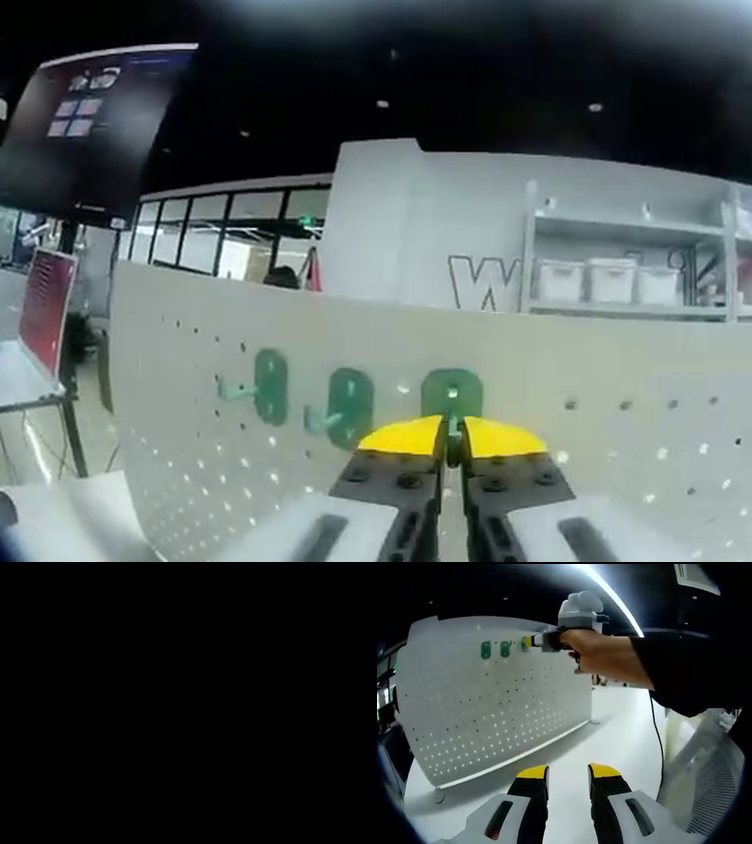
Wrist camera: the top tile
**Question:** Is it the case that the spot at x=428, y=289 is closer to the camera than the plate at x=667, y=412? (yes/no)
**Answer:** No

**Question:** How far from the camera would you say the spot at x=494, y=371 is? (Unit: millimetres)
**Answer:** 135 millimetres

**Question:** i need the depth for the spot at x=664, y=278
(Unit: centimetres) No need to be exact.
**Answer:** 152 centimetres

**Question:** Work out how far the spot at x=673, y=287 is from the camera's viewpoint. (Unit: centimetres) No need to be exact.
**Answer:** 149 centimetres

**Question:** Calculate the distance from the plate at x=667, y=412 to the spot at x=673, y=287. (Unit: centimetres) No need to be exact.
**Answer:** 221 centimetres

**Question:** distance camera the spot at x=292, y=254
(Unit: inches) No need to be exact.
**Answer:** 149 inches

